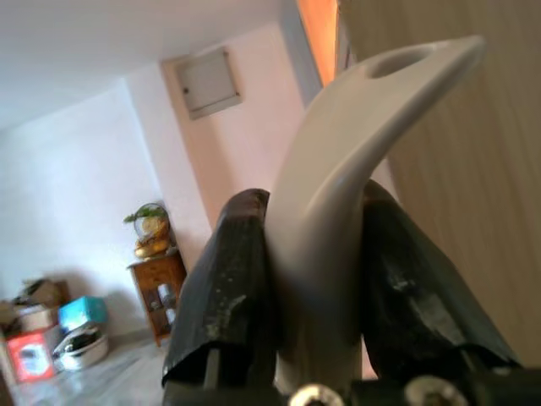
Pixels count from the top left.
measured depth of the surface at column 331, row 348 ... 7.0cm
range to the surface at column 424, row 106 ... 6.0cm
lens-to-surface at column 484, row 374 distance ... 5.9cm
the surface at column 470, row 153/the surface at column 321, row 254 farther from lens ... the surface at column 470, row 153
